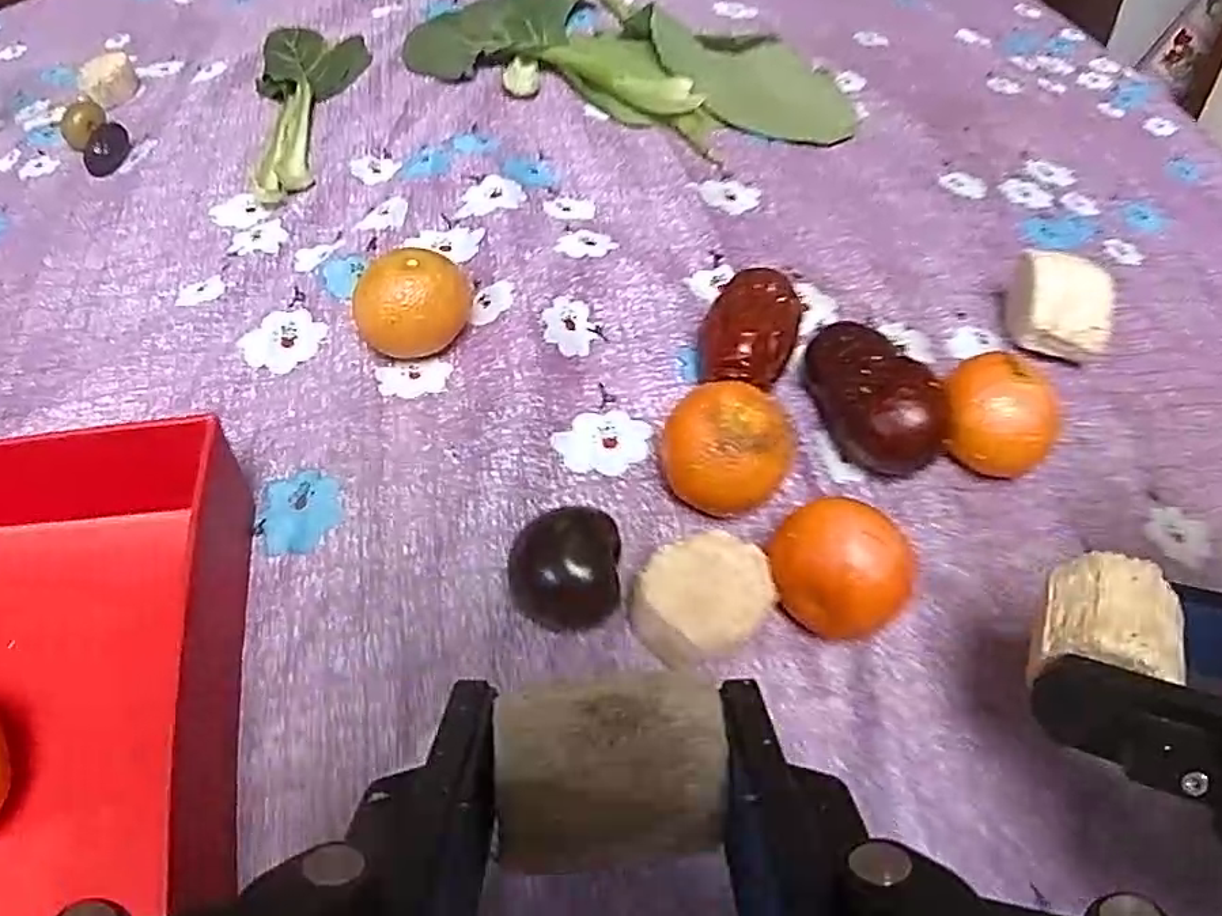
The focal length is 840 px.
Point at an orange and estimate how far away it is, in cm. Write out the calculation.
Location: (840, 561)
Edge pixels: (788, 516), (891, 618)
Span in the image = √((891 − 788)² + (618 − 516)²) = 145 px
Actual span ≈ 3.2 cm
Depth = focal length × actual span ÷ span in the image = 840 × 3.2 ÷ 145 = 18.5 cm
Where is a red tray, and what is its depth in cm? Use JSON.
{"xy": [70, 580], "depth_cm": 18.4}
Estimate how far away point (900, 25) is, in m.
0.444
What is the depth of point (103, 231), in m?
0.273
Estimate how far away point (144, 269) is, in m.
0.260
